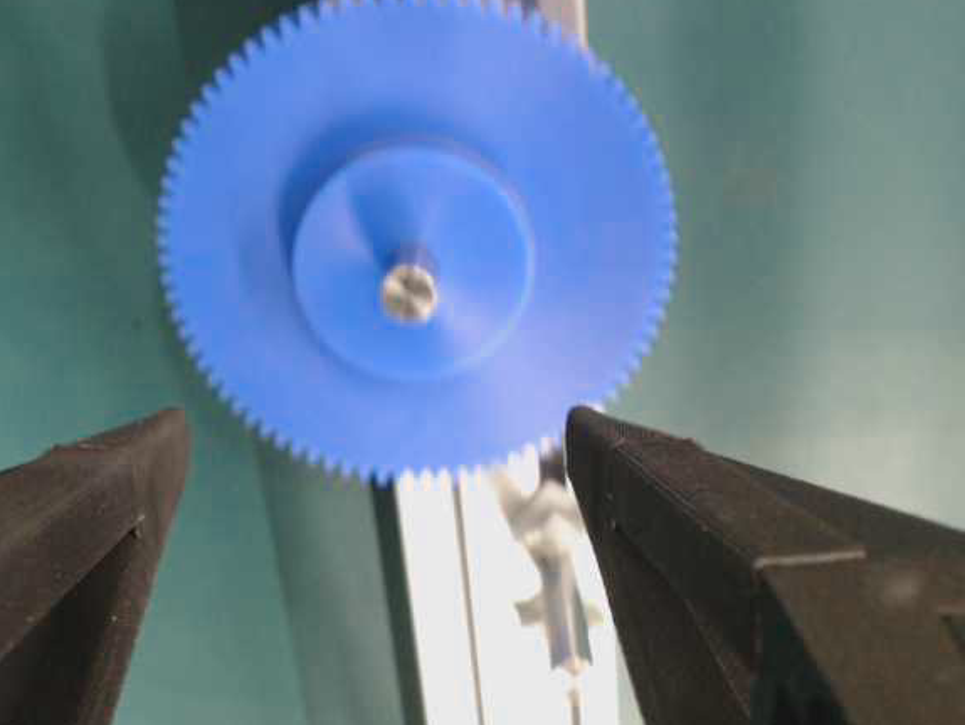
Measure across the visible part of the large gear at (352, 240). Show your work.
Real span: about 12.2 cm
Edges: (162, 266), (671, 197)
Span in the image = sqrt((671 - 162)^2 + (266 - 197)^2) = 514 px
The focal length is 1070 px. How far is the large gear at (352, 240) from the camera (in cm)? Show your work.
Distance from the camera = focal length * real span / span in the image = 1070 * 12.2 / 514 = 25.4 cm
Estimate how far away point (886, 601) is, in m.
0.09
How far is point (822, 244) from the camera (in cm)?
31.2
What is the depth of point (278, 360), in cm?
26.3
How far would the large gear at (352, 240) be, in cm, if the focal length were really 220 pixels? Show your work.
Distance from the camera = focal length * real span / span in the image = 220 * 12.2 / 514 = 5.2 cm
